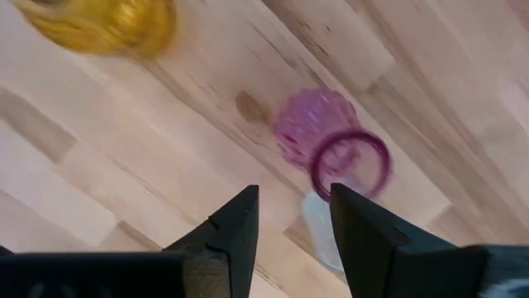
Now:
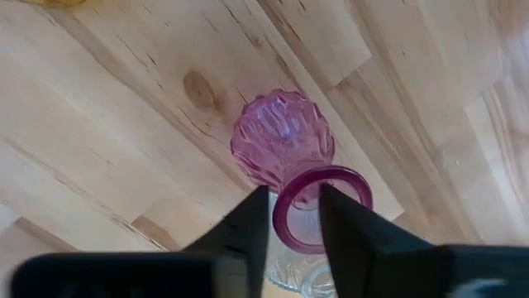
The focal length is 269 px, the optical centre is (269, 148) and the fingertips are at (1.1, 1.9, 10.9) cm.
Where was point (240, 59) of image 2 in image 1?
[280, 78]
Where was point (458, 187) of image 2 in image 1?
[508, 176]
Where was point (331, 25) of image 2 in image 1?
[354, 40]
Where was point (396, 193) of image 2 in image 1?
[440, 186]
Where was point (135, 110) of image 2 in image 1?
[201, 128]
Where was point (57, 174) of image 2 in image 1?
[145, 184]
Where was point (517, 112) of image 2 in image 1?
out of view
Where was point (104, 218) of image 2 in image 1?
[181, 221]
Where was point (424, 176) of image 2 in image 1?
[468, 169]
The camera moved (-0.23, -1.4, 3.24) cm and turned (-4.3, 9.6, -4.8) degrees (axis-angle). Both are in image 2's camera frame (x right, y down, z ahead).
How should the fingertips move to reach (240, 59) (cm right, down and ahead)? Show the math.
Same point in image 1: (280, 78)
Lens distortion: small
With the camera's turn undone = (280, 78) rotated by (4.3, -9.6, 4.8) degrees = (241, 55)
Disparity in y = 55 − 59 = -4 px, too small to triangulate
Depth by eye ≈ 17.6 cm
Right of the camera = (x − centre x) × depth ÷ focal length = (240 − 269) × 17.6 ÷ 269 = -1.9 cm
Down from the camera = (y − centre y) × depth ÷ focal length = (59 − 148) × 17.6 ÷ 269 = -5.8 cm
Offset = (right, down, depth) − fingertips = (-1.9, -5.8, 17.6) − (1.1, 1.9, 10.9) = (-3.0, -7.7, 6.7) cm
Is that point where the fingertips would close? no
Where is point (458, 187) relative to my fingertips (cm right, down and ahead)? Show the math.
Same point in image 1: (508, 176)
Lens distortion: small
With the camera's turn undone = (508, 176) rotated by (4.3, -9.6, 4.8) degrees = (434, 169)
Disparity in x = 434 − 458 = -24 px
Pixels from centre = 434 − 269 = 165 px
Depth = (focal length × move right − pixels from centre × move ahead) ÷ disparity = (269 × (-0.23) − 165 × 3.24) ÷ (-24) = (-61.87 − 534.6) ÷ (-24) = -596.47 ÷ (-24) = 24.9 cm
Right of the camera ≈ 17.7 cm
Down from the camera ≈ 3.6 cm
Offset = (right, down, depth) − fingertips = (17.7, 3.6, 24.9) − (1.1, 1.9, 10.9) = (16.6, 1.7, 14.0) cm
Is that point where the fingertips would close? no
